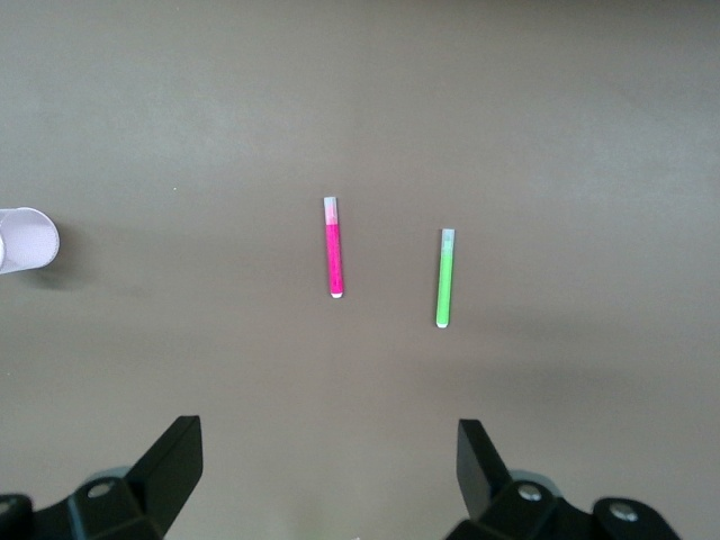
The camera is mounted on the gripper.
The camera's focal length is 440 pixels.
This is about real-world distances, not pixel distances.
distance the point at <325, 269> to the point at <565, 17>: 429 mm
the point at <547, 102> depth (from camera): 540 mm
distance between the point at <475, 72> and the point at <65, 96>: 519 mm
